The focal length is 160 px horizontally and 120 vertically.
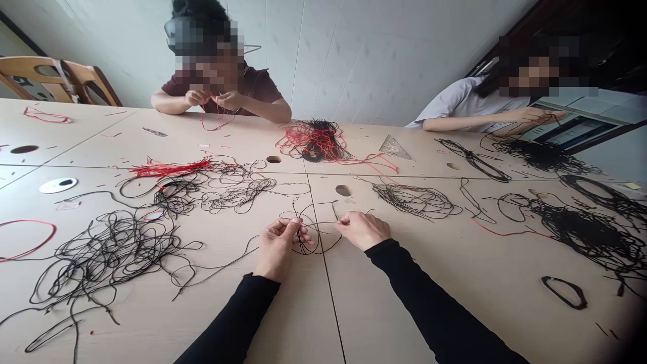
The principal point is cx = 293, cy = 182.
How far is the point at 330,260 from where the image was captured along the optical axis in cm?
30.9

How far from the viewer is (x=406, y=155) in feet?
2.14

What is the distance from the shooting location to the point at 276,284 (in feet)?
0.83

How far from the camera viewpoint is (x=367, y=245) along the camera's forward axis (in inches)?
10.42

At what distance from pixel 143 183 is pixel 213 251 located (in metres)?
0.31

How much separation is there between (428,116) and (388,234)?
1001mm

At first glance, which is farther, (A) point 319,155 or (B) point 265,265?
(A) point 319,155

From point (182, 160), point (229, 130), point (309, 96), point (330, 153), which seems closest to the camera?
point (182, 160)

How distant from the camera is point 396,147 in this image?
697 mm

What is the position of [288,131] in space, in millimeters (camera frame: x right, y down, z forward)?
(-21, -296, 698)

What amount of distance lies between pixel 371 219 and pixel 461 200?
414mm

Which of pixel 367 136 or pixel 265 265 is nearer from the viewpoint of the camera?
pixel 265 265

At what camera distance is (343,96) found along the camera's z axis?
5.188 ft

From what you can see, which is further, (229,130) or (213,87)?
(213,87)

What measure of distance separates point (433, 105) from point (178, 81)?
1172mm

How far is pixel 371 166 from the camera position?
565 millimetres

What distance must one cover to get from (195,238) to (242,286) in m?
0.16

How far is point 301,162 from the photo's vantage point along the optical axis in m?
0.54

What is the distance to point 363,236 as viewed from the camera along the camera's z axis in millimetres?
273

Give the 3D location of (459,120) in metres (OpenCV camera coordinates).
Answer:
(0.793, -0.394, 0.761)

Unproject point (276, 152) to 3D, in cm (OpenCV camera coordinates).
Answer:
(-5.8, -14.6, 57.2)

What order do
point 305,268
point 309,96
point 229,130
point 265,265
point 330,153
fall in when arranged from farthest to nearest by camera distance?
point 309,96 > point 229,130 > point 330,153 > point 305,268 > point 265,265

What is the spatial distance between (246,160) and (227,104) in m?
0.28
